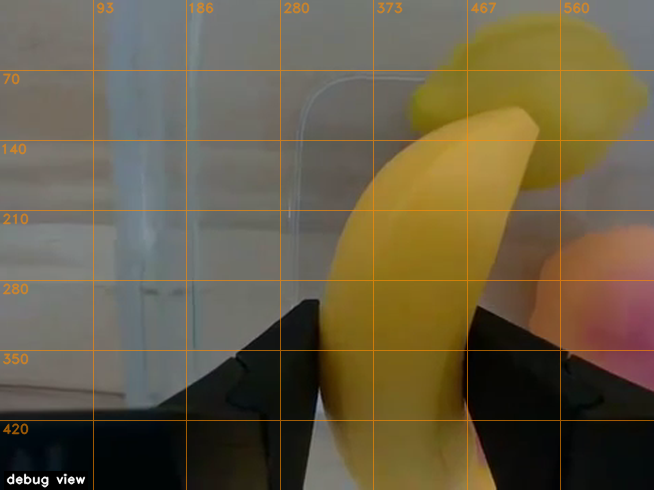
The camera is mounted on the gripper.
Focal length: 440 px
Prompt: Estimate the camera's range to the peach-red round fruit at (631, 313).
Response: Roughly 102mm.

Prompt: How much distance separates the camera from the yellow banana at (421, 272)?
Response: Roughly 83mm.

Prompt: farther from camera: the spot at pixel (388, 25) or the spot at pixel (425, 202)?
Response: The spot at pixel (388, 25).

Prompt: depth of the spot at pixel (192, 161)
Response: Roughly 134mm.

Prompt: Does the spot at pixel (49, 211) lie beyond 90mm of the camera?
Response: Yes.

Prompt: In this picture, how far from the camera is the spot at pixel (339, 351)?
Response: Roughly 87mm.

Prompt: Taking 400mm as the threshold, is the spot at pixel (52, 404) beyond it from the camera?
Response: No.

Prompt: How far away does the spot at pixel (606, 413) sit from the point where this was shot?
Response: Roughly 54mm.

